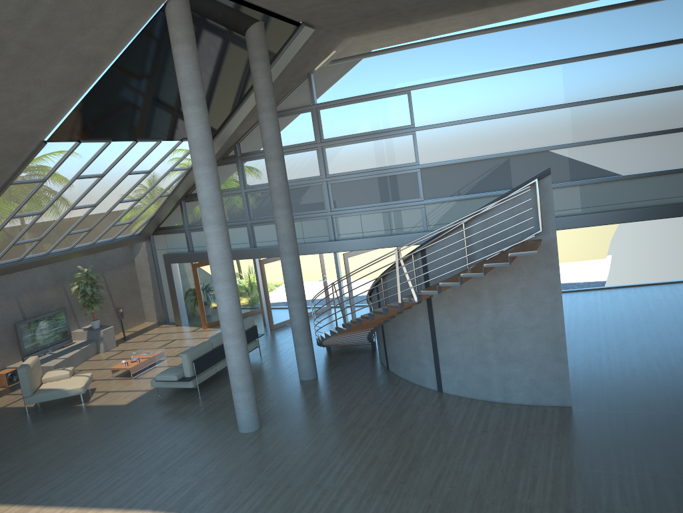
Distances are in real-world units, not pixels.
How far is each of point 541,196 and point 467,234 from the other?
4.14ft

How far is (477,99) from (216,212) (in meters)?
7.43

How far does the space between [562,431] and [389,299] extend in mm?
3915

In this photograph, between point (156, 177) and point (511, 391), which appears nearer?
point (511, 391)

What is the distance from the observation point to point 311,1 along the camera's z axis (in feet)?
35.4

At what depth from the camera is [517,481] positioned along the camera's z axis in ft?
23.7

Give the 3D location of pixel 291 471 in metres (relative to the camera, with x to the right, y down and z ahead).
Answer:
(-0.70, 3.00, 8.28)

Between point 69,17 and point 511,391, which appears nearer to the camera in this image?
point 69,17

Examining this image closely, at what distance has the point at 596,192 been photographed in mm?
13557

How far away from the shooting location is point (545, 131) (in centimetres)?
1356

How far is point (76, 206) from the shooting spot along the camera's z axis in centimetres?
1343

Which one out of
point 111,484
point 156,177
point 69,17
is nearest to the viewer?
point 69,17

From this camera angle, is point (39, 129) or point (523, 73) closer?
point (39, 129)

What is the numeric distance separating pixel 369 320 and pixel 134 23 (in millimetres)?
5749

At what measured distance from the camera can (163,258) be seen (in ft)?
59.6

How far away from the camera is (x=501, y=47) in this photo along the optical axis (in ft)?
44.3

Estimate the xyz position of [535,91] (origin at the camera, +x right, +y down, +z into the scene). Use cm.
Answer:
(441, -375, 1347)

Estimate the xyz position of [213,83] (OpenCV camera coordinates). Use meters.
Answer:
(-2.61, -3.52, 12.09)

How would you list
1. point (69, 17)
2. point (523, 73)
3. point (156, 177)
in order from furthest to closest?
1. point (156, 177)
2. point (523, 73)
3. point (69, 17)

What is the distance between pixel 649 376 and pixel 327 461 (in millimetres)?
5505

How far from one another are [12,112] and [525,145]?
10410mm

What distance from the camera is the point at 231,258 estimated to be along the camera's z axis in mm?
9492

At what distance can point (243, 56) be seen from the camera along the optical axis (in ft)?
38.7
